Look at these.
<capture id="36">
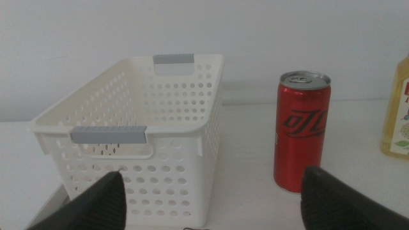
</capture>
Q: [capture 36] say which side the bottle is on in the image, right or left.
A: Right.
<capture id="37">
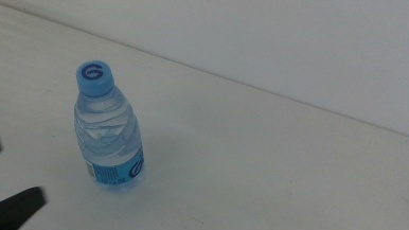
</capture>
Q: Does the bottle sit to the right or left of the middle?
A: Left.
